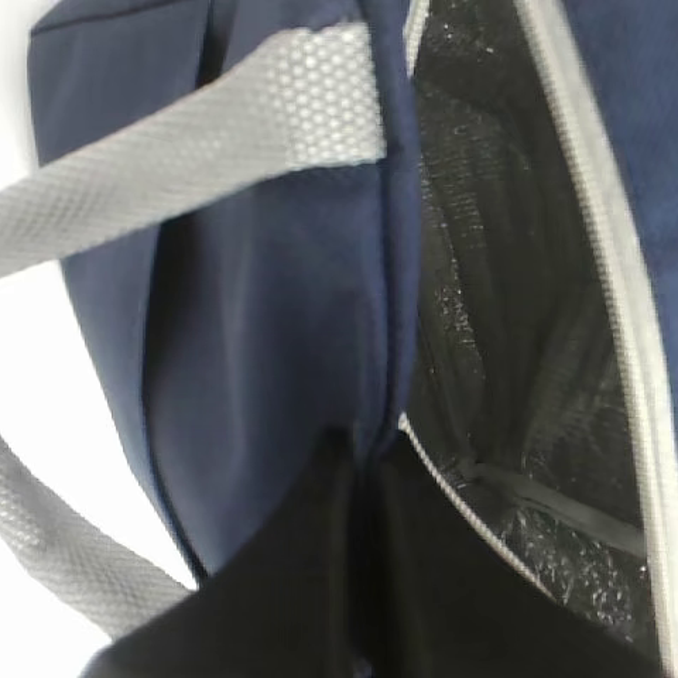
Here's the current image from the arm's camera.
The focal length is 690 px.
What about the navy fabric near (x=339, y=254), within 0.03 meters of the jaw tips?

no

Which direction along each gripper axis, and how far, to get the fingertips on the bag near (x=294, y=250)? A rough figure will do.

0.01 meters to the left, 0.04 meters up, 0.01 meters forward

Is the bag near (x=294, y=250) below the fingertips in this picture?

no

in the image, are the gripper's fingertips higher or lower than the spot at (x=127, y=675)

higher

